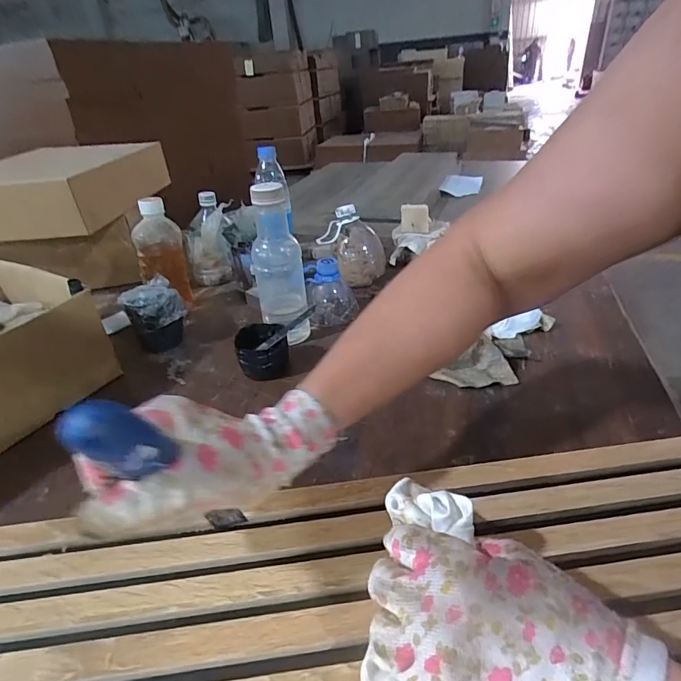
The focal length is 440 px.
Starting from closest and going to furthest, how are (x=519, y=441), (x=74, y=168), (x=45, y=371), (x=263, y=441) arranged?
(x=263, y=441) < (x=519, y=441) < (x=45, y=371) < (x=74, y=168)

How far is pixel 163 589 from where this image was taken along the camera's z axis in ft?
0.934

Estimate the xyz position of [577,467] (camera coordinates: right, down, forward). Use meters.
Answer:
(0.188, 0.101, 0.346)

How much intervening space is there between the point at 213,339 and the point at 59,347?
197mm

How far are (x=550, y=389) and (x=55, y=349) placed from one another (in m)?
0.545

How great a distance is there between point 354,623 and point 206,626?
8.9cm

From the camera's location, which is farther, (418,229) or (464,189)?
(464,189)

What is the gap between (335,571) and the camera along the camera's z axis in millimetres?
288

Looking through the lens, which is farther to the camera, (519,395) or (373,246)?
(373,246)

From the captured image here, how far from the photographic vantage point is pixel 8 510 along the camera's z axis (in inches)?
15.47

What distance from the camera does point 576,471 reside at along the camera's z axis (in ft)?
1.121

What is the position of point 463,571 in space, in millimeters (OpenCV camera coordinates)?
(61, 114, 214)

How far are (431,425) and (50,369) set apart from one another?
1.345 feet

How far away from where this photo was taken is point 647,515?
306mm

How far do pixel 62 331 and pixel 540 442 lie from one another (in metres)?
0.505

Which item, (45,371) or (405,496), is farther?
(45,371)

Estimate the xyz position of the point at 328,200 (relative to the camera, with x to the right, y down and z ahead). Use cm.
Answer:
(-4.3, -49.3, 153.2)

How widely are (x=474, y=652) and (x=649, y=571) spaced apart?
15.3 centimetres

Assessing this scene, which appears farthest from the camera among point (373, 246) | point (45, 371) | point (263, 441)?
point (373, 246)

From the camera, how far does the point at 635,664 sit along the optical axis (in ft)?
0.627

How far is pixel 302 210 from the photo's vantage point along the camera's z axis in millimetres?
1449

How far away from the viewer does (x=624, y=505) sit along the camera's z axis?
31.3cm

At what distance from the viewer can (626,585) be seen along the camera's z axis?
26.8 cm
